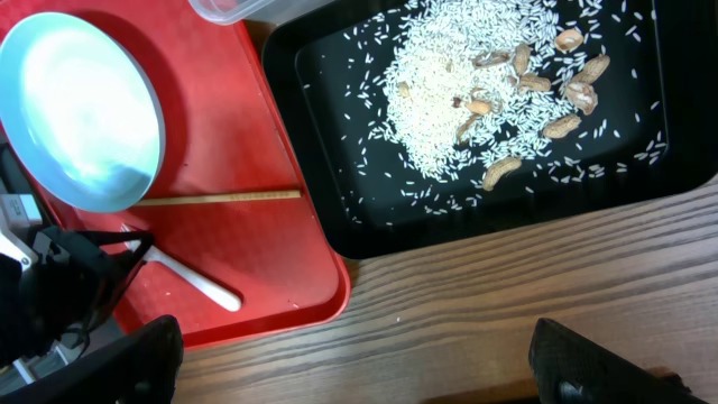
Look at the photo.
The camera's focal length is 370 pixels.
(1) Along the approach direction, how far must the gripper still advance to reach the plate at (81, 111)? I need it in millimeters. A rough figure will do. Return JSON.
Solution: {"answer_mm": 285}
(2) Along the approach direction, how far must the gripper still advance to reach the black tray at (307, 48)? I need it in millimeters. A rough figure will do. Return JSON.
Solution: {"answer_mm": 243}
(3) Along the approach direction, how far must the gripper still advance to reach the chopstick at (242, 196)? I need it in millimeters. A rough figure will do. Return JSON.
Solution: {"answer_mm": 245}
